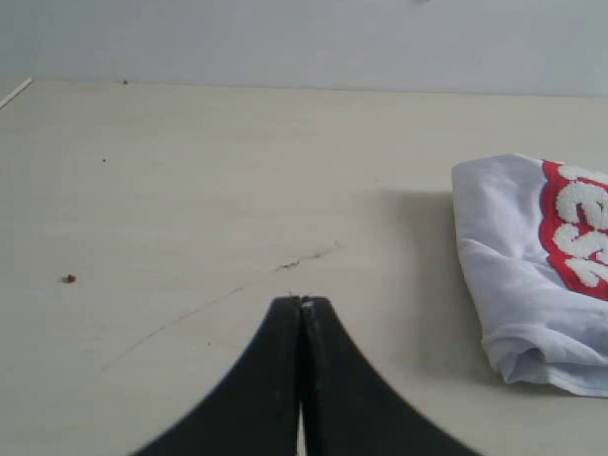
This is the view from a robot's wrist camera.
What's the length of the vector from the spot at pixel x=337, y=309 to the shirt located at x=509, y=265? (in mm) approx 121 mm
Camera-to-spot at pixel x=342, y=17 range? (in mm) Roughly 602 mm.
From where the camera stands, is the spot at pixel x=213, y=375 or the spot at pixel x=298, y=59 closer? The spot at pixel x=213, y=375 is closest.
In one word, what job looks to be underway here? Folding
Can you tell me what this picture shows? A pale, scuffed tabletop with a folded white cloth bearing a red and white design on the right, and a dark gripper reaching in from the bottom.
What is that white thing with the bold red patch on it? It looks like a folded piece of fabric, perhaps a T-shirt.
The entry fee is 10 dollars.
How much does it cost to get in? 10 dollars
